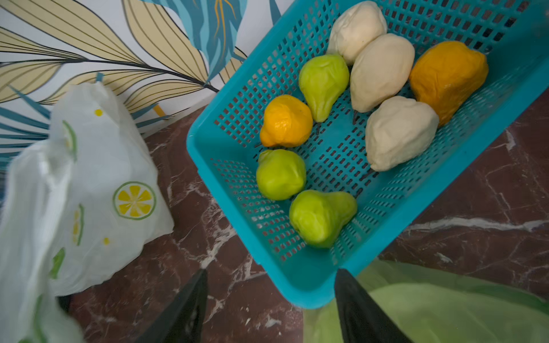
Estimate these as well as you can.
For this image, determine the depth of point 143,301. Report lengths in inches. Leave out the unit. 14.7
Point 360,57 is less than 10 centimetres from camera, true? no
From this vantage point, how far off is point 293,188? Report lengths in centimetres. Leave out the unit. 26.5
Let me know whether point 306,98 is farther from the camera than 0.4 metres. no
